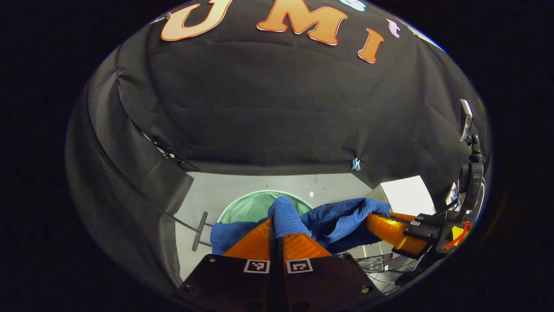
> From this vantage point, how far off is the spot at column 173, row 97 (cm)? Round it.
43 centimetres
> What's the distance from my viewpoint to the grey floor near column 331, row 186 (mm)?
1231 millimetres
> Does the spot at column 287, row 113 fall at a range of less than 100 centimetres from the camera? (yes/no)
Yes
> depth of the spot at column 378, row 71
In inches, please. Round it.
16 inches
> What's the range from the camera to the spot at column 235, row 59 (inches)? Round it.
14 inches
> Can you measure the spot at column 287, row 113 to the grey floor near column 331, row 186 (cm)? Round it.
94 centimetres
